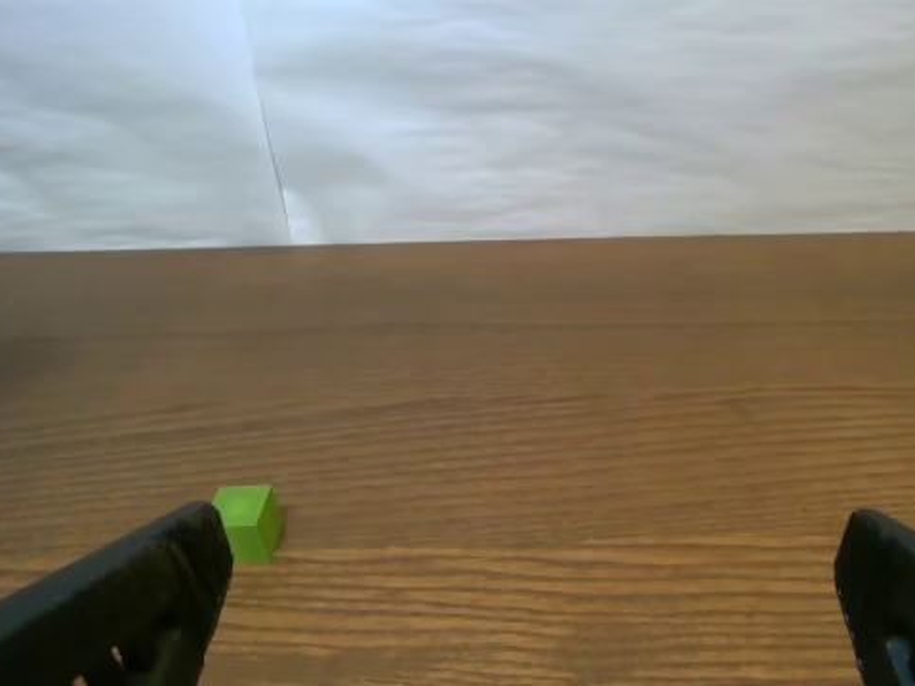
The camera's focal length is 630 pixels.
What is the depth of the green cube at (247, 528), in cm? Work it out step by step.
Real size ≈ 3.6 cm
Edges: (247, 486), (247, 563)
Apparent size = 563 − 486 = 77 px
Depth = focal length × real size ÷ apparent size = 630 × 3.6 ÷ 77 = 29.5 cm
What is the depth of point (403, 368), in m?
0.447
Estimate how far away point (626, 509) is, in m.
0.330
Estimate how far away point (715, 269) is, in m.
0.575
